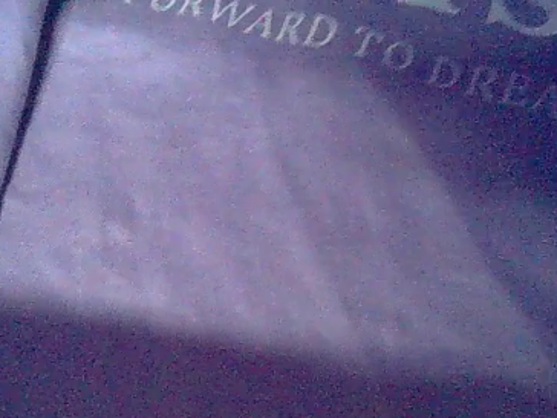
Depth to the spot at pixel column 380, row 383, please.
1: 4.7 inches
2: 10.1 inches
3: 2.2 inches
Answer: 1
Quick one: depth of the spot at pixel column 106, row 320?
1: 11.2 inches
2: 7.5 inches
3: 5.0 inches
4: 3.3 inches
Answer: 3
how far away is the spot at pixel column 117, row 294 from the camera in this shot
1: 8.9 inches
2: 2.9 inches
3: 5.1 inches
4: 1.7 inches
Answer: 3
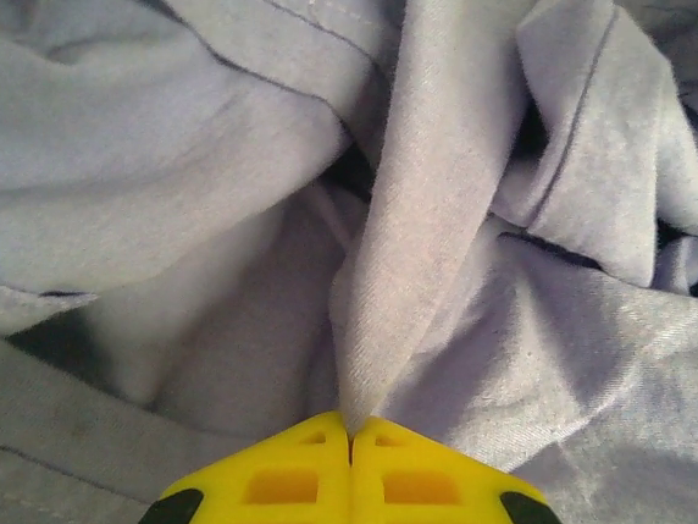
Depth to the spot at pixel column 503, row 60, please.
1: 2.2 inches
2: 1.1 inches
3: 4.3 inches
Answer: 3
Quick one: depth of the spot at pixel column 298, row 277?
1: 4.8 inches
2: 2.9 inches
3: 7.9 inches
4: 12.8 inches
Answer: 1
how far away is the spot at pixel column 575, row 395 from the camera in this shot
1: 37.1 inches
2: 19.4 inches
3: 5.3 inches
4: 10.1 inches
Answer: 3
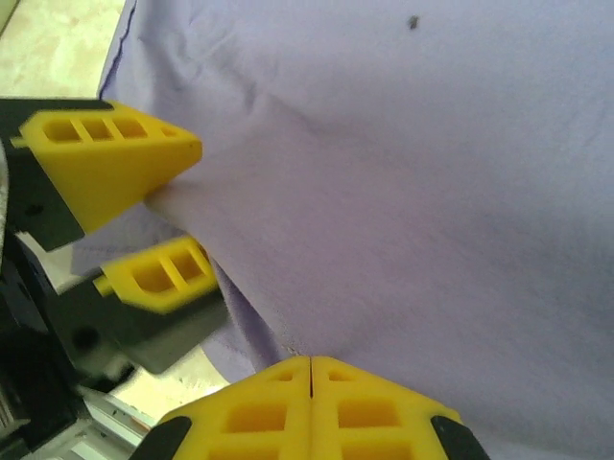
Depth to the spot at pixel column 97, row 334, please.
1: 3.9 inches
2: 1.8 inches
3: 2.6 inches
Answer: 1
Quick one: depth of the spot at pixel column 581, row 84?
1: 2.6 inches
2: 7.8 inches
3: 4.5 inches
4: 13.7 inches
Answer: 2
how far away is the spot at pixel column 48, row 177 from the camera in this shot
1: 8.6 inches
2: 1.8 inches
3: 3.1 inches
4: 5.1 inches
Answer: 4
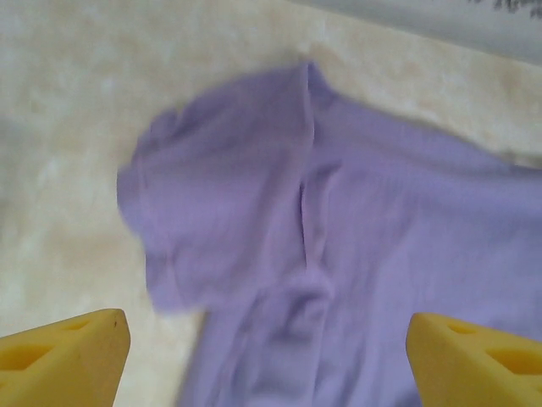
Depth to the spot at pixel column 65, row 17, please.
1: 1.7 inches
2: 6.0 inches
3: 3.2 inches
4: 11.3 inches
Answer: 4
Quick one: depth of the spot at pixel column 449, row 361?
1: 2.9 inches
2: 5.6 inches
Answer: 1
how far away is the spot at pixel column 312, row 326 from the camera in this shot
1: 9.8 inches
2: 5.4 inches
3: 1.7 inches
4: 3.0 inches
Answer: 1
